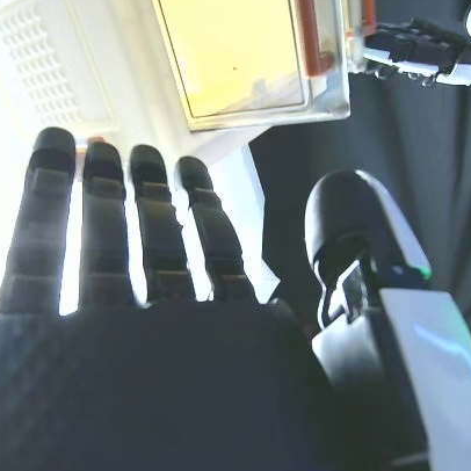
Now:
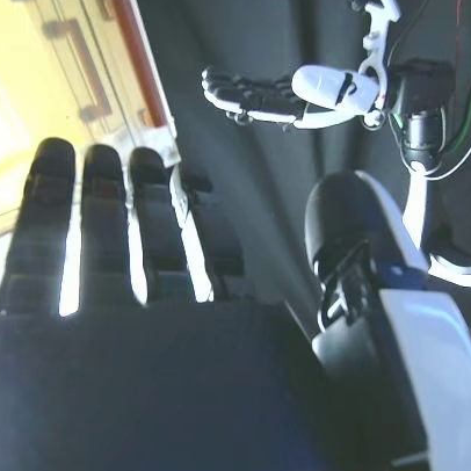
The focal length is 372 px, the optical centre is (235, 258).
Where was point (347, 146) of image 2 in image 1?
out of view
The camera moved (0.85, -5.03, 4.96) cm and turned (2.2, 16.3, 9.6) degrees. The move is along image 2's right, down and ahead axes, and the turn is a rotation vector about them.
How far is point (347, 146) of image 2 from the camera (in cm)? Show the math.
Match in image 1: out of view, so can't triangulate
Depth ≈ 75.6 cm
